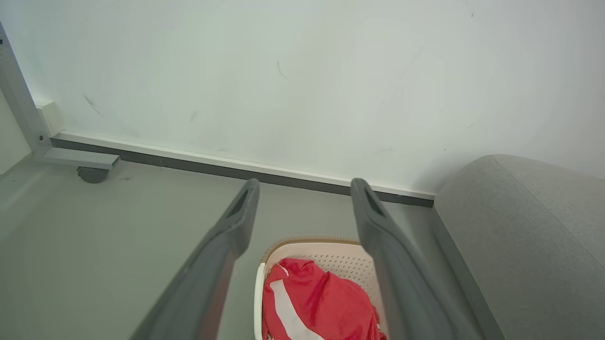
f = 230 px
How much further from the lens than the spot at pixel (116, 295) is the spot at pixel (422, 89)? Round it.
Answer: About 7 in
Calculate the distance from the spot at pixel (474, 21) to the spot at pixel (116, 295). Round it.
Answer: About 38 in
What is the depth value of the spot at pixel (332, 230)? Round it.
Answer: About 27 in
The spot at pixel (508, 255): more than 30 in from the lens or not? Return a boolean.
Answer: False
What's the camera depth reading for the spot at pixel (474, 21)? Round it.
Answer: About 20 in
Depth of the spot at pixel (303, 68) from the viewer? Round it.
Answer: About 22 in
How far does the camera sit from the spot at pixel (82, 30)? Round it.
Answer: About 18 in
